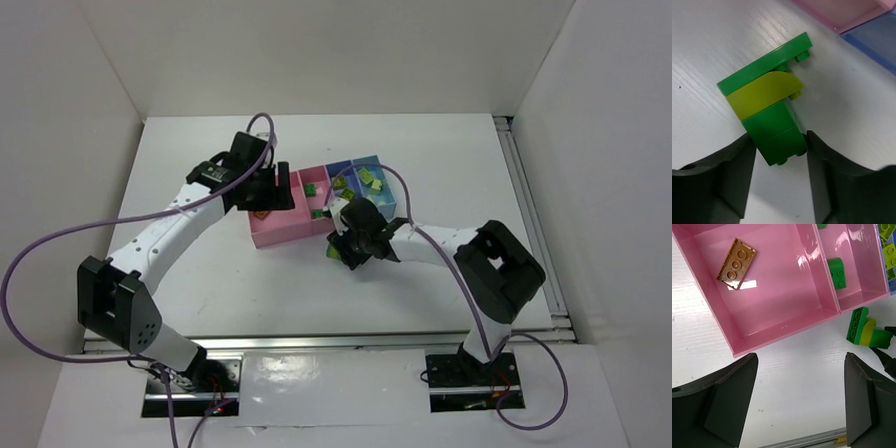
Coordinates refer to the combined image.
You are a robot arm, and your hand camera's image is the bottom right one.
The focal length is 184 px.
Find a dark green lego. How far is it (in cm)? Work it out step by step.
Location: (838, 272)
Opposite edges: (834, 258), (842, 288)
Apparent span = √((842 − 834)² + (288 − 258)²) = 31 px
Actual span ≈ 4.8 cm
Distance = focal length × actual span / apparent span = 184 × 4.8 / 31 = 28.5 cm
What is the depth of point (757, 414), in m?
0.34
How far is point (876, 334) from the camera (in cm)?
30.6
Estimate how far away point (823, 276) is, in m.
0.24
